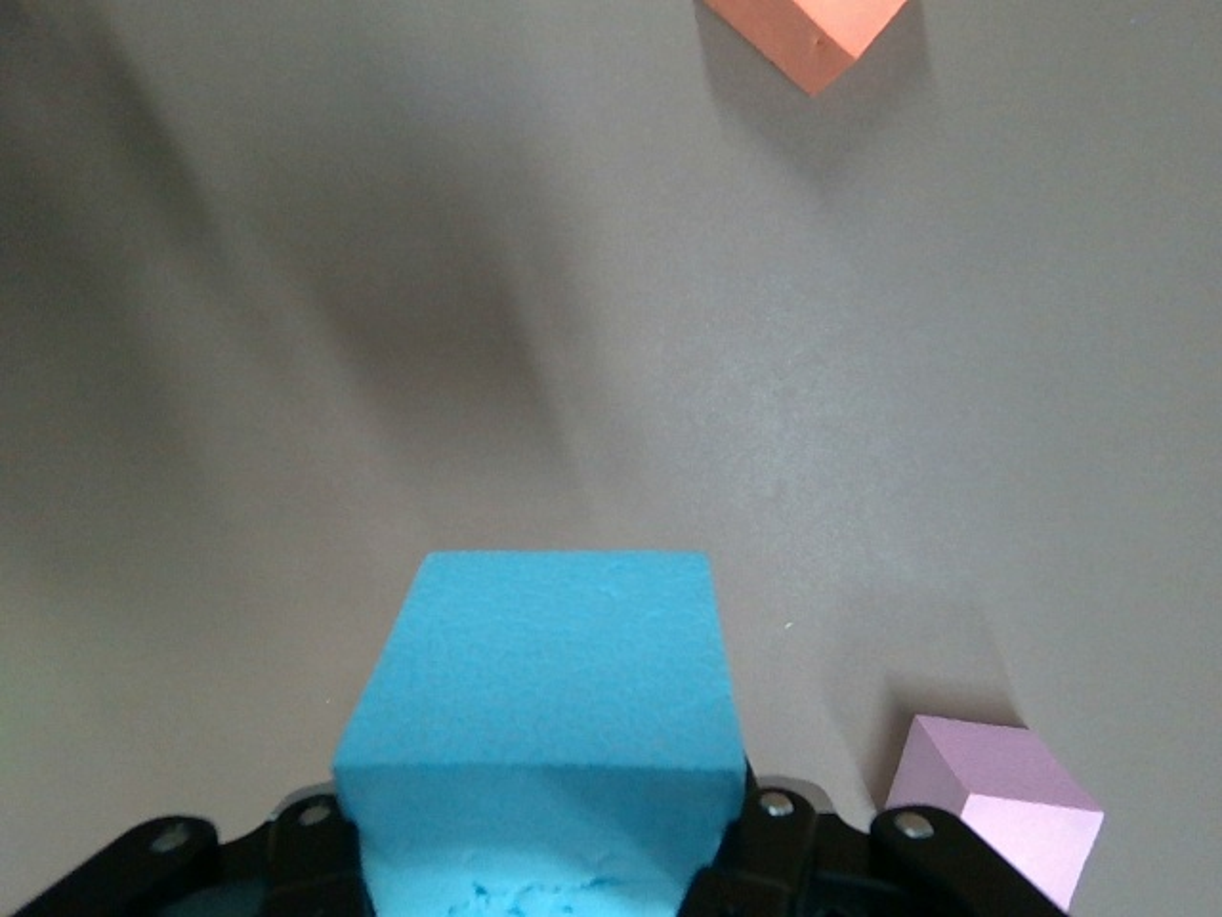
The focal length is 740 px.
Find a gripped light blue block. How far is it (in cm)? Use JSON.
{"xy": [541, 763], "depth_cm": 10.4}
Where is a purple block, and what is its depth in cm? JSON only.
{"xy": [990, 774], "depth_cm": 31.9}
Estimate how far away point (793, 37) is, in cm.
25.4
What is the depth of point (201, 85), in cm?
28.9
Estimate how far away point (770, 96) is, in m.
0.290
